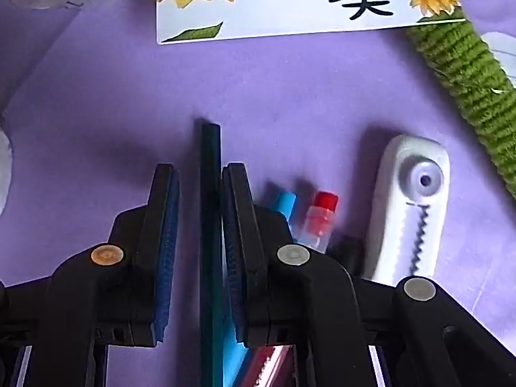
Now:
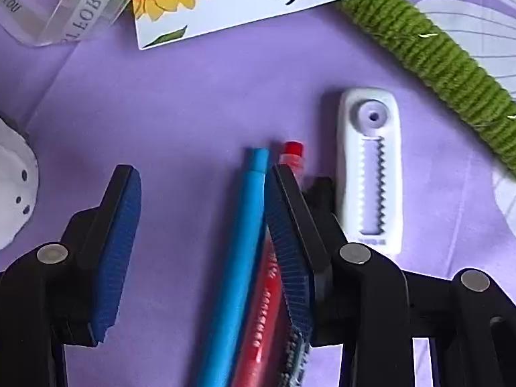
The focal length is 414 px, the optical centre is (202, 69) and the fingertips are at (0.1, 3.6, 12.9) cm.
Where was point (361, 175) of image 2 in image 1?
[398, 246]
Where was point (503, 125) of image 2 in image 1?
out of view
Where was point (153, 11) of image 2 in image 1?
out of view
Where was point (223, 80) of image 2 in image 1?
[257, 100]
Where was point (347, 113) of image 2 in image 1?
[396, 168]
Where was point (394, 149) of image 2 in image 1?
[438, 220]
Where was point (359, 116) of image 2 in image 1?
[410, 177]
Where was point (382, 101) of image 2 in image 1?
[438, 162]
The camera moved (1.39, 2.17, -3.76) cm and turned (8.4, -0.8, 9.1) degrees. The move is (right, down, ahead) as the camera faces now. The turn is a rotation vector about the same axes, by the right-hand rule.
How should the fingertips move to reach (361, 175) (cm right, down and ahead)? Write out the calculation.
Same point in image 1: (398, 246)
Lens distortion: too large to triangulate
Depth ≈ 13.6 cm
Right of the camera ≈ 5.7 cm
Down from the camera ≈ 3.8 cm
Offset = (right, down, depth) - fingertips = (5.7, 3.8, 13.6) - (0.1, 3.6, 12.9) = (5.6, 0.2, 0.7) cm
Is that point where the fingertips would close? no
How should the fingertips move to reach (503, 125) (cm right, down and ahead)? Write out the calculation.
Same point in image 1: out of view, so can't triangulate
Depth ≈ 13.0 cm
Right of the camera ≈ 11.8 cm
Down from the camera ≈ 2.2 cm
Offset = (right, down, depth) - fingertips = (11.8, 2.2, 13.0) - (0.1, 3.6, 12.9) = (11.7, -1.4, 0.1) cm
Is that point where the fingertips would close? no
